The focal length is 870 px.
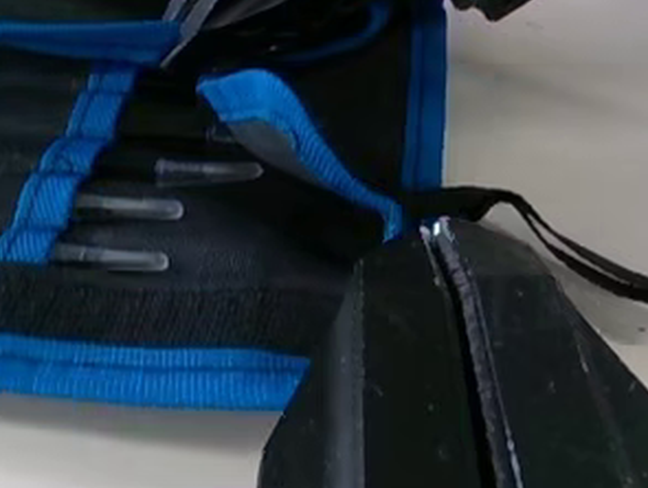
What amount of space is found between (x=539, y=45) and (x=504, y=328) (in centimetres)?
20.1

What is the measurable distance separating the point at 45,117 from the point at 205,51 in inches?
1.71

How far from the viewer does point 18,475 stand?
0.155 meters

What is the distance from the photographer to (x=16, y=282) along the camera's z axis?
0.174 meters

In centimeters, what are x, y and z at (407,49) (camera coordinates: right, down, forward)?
(2.3, -5.3, 23.2)

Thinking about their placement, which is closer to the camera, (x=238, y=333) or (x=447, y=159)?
(x=238, y=333)

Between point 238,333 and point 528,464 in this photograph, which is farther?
point 238,333

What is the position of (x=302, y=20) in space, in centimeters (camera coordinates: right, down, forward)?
(-0.6, -5.8, 22.0)

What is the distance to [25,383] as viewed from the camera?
0.164 metres

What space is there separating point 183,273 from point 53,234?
0.095 feet

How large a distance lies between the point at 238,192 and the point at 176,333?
3.7 cm

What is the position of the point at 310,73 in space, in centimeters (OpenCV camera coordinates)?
(-0.4, -4.5, 22.6)

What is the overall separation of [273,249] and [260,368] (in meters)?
0.028

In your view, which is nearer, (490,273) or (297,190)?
(490,273)

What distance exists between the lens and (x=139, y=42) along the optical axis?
22.1 centimetres

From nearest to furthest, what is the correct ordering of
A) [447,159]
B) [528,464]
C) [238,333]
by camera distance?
[528,464], [238,333], [447,159]

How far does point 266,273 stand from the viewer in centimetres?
17.8

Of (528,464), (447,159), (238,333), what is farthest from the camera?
(447,159)

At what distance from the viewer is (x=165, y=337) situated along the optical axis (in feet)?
0.558

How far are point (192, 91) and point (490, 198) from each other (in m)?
0.080

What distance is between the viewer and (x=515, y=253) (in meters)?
0.083

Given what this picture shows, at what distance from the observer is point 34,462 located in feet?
0.512

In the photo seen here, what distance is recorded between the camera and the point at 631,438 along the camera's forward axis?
66 millimetres
